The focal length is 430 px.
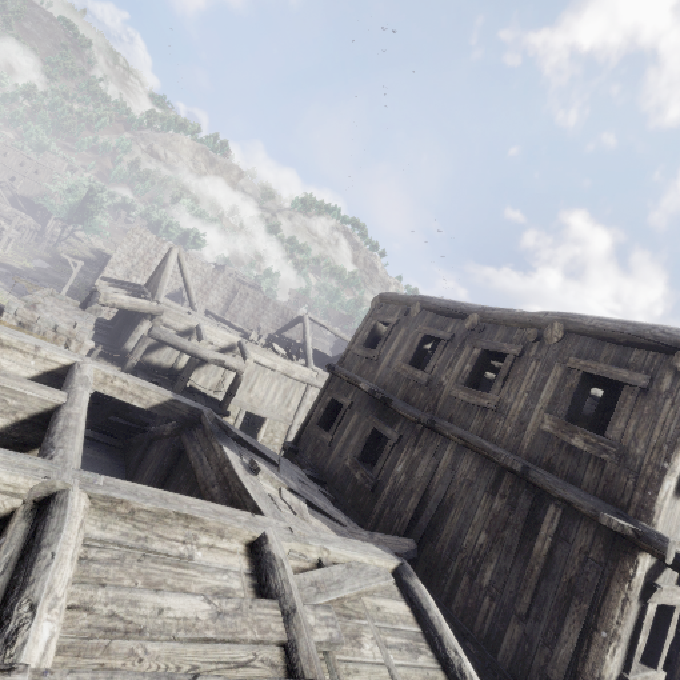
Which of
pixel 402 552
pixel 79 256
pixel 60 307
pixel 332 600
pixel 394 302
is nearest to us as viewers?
pixel 332 600

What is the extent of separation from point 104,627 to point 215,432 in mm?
4784

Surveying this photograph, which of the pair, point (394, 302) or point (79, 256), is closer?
point (394, 302)

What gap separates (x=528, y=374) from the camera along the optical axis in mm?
8265

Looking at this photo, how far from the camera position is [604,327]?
7388 millimetres

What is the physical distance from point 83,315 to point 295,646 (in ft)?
52.1

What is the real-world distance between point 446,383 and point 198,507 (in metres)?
6.47

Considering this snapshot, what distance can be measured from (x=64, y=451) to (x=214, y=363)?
15587 millimetres

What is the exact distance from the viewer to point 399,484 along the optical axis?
951 cm

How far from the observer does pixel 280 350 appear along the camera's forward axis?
2410 centimetres

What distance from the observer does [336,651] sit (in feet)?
14.5

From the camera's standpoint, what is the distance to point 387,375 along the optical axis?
11.7 meters

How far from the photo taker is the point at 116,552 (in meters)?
3.98

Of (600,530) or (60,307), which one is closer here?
(600,530)

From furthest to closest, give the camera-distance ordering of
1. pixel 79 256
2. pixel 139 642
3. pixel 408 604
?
pixel 79 256
pixel 408 604
pixel 139 642

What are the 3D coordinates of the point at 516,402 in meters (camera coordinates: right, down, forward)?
(3.38, 1.17, 8.20)

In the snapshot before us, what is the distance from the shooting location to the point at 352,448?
1137 cm

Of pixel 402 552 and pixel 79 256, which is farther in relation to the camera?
pixel 79 256

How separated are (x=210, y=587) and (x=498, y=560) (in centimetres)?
498

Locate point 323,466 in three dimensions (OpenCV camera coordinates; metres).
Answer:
(-0.45, 3.41, 11.95)

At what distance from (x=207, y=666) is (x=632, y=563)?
5431 millimetres

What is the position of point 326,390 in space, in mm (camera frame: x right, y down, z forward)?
(-434, 1555, 13666)

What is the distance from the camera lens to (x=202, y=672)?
11.2 ft
